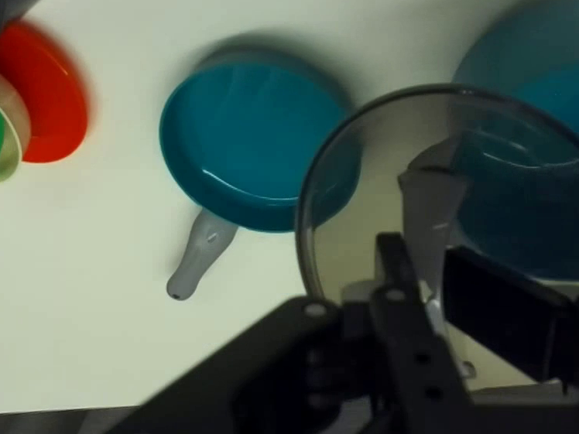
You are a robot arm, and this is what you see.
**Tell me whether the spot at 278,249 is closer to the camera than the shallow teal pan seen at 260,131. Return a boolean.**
false

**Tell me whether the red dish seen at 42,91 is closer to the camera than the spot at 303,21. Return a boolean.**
false

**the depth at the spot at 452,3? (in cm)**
Approximately 26.6 centimetres.

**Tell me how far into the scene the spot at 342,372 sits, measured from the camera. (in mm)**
Close to 123 millimetres.

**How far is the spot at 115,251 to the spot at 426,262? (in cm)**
Best guess: 31.6 centimetres.

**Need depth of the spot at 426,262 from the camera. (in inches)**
That's 6.0 inches.

